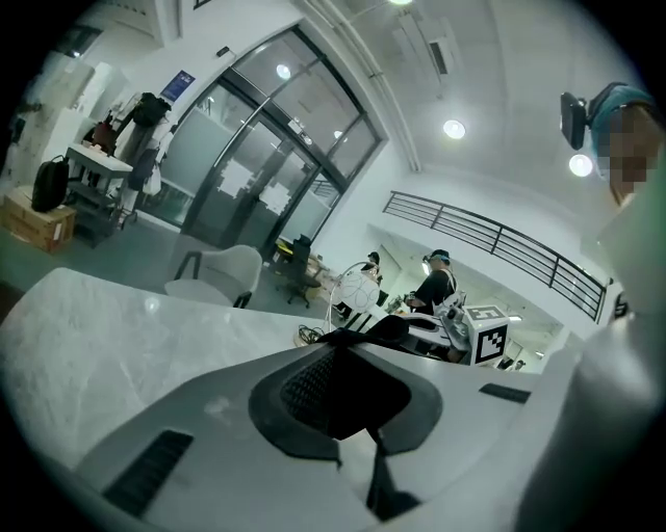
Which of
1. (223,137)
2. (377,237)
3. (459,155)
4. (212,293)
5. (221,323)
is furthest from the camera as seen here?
(377,237)

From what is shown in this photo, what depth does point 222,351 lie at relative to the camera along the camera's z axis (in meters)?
0.324

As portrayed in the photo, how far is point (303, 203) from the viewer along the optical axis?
322.7 centimetres

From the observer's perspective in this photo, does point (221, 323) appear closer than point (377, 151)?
Yes

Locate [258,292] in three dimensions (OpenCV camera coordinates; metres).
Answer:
(-1.145, 0.394, 2.151)

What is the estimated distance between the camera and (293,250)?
2653mm

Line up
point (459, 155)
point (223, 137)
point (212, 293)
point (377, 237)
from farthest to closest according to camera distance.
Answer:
point (377, 237) → point (459, 155) → point (223, 137) → point (212, 293)

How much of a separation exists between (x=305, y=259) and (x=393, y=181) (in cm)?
357.5

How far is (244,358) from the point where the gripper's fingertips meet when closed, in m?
0.403

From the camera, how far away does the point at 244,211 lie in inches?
100.07

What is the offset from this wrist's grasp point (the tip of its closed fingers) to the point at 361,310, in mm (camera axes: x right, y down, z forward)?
(70, 86, 369)

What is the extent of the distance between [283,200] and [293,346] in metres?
3.012

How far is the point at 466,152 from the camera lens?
2585mm

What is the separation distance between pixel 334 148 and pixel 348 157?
465 mm

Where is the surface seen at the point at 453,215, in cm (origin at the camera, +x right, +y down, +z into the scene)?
(272.4, -117.8, 310.8)

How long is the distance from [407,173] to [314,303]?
4.777 metres

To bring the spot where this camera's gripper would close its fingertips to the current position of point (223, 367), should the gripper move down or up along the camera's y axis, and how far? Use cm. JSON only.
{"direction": "down", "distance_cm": 18.9}

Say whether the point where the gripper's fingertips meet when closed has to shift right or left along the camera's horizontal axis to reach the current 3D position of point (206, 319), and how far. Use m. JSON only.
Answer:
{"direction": "left", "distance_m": 0.393}

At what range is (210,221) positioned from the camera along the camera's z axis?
2.239 meters

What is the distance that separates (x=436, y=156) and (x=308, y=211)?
3.767 meters

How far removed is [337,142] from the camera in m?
2.980

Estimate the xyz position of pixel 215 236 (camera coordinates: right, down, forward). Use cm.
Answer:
(-217.5, -53.0, 240.4)

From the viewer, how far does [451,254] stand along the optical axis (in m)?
2.956

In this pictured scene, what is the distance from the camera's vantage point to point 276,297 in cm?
233.9

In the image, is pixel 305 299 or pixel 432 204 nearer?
pixel 305 299

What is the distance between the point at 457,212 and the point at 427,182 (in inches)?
53.07

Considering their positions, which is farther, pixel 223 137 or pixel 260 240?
pixel 260 240
